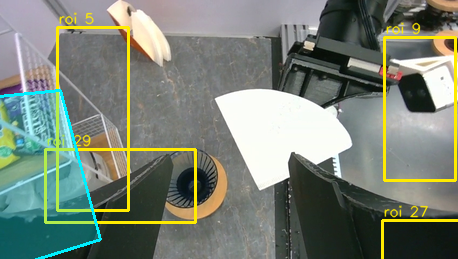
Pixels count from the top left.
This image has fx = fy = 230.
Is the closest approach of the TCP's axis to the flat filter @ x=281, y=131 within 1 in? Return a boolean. false
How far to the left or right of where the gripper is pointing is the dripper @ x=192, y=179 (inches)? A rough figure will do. 3 in to the left
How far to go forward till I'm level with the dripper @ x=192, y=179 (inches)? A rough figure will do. roughly 5 in
